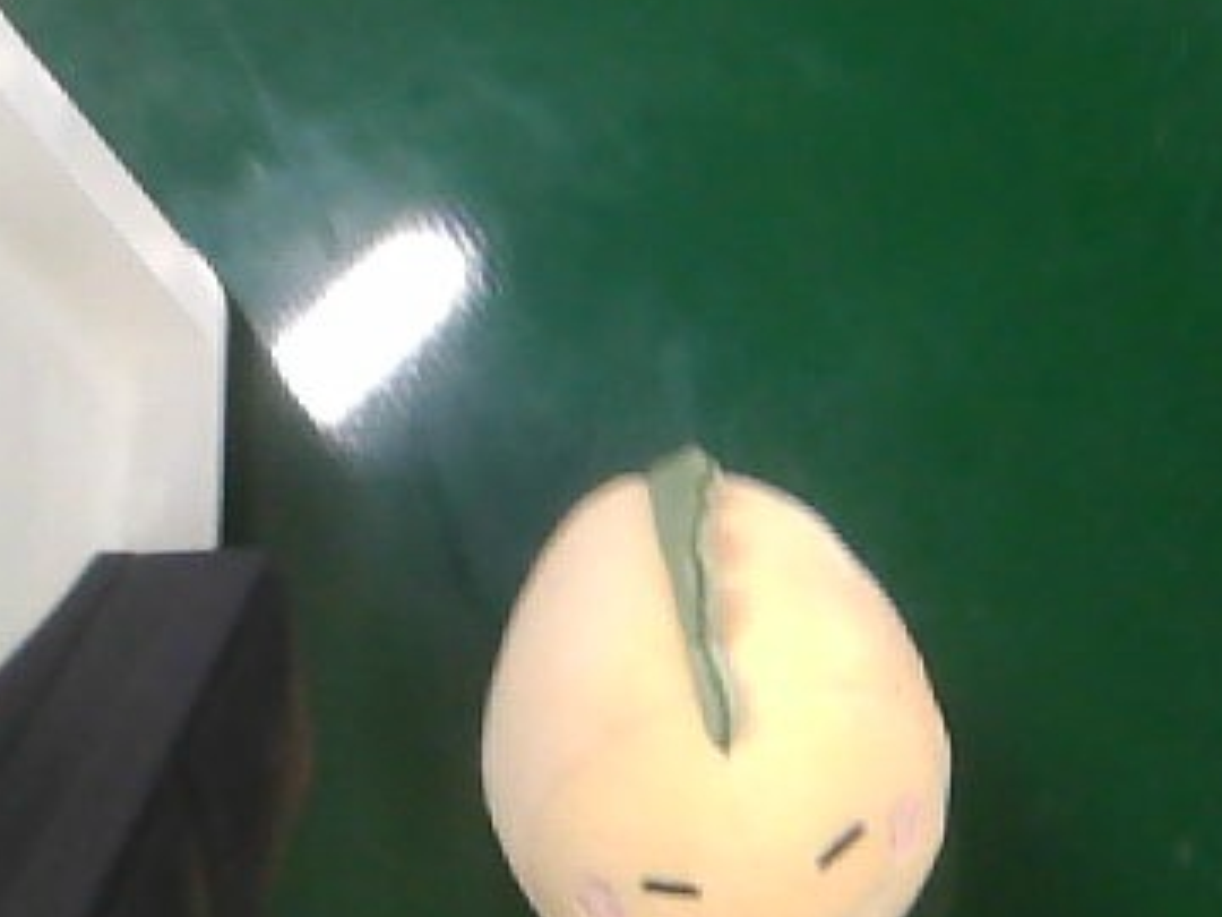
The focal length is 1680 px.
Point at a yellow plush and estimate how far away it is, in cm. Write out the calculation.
Location: (714, 762)
Edges: (499, 841), (912, 635)
Size in pixels = √((912 - 499)² + (841 - 635)²) = 462 px
Physical size ≈ 7.3 cm
Depth = focal length × physical size / size in pixels = 1680 × 7.3 / 462 = 26.5 cm
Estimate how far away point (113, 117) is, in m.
0.431
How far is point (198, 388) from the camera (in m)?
0.352
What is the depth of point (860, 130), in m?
0.408
